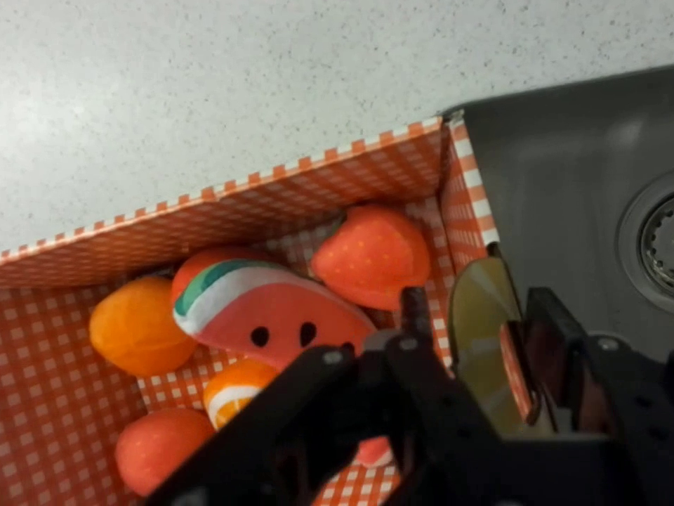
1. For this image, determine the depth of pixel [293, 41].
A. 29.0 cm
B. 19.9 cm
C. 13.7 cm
A
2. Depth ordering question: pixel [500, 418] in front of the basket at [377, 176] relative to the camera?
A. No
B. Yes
B
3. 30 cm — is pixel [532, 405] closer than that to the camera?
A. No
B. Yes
B
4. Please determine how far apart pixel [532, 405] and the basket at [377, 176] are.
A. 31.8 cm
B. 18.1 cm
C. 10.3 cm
C
